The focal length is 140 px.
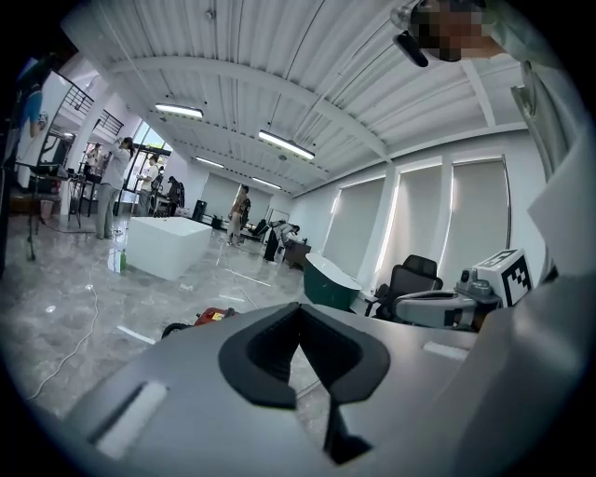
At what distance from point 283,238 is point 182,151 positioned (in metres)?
5.318

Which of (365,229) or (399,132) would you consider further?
(365,229)

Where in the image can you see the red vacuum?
(214, 317)

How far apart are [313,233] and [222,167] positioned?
4.150 meters

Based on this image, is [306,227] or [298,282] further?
[306,227]

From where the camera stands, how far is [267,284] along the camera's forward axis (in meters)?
2.317

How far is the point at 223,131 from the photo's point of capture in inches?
110.22

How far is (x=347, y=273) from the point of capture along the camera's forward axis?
272.3 cm

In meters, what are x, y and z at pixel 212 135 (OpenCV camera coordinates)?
(-2.404, -2.879, 3.160)

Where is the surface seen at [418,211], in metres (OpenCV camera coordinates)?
(1.829, -0.371, 1.700)

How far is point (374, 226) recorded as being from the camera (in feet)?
7.374

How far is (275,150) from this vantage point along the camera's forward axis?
3279 millimetres

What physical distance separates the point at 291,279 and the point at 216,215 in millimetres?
3842

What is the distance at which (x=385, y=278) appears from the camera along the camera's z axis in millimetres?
1976

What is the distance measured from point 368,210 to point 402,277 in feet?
5.820

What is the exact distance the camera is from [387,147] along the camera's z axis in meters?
1.984

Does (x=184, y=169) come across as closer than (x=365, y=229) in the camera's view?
No

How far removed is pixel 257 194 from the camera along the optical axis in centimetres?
505.6
